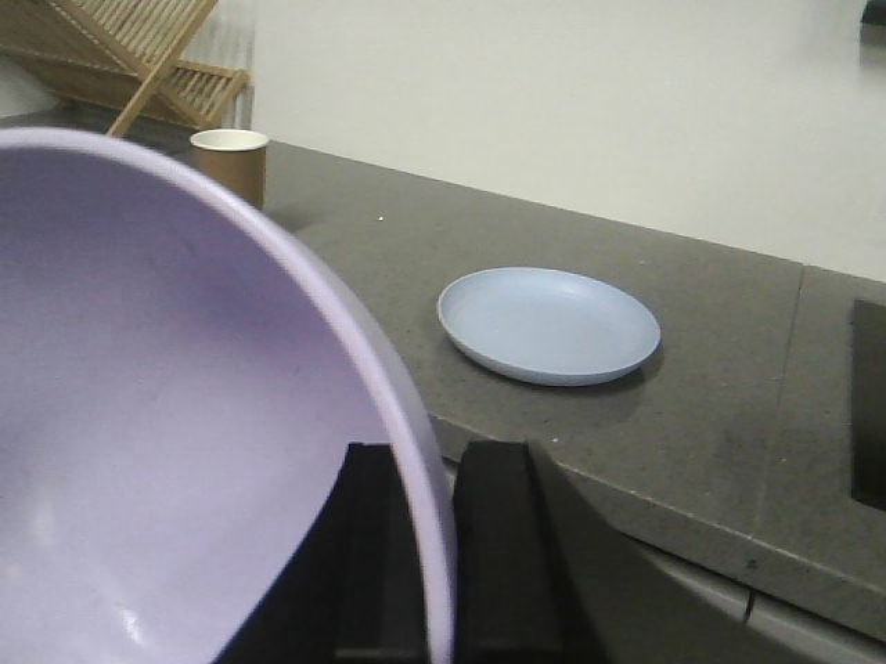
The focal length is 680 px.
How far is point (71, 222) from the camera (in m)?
0.127
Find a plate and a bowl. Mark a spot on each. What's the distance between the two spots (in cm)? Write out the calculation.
Plate: pixel (550, 325), depth ≈ 72.6 cm
Bowl: pixel (166, 414), depth ≈ 15.6 cm
Gap in the image plane ≈ 17.7 cm
Depth gap = 72.6 − 15.6 = 57.0 cm
Total distance = √(gap in the image plane² + depth gap²) = √(17.7² + 57.0²) = 59.7 cm
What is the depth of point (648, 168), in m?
1.018
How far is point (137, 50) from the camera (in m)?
1.251
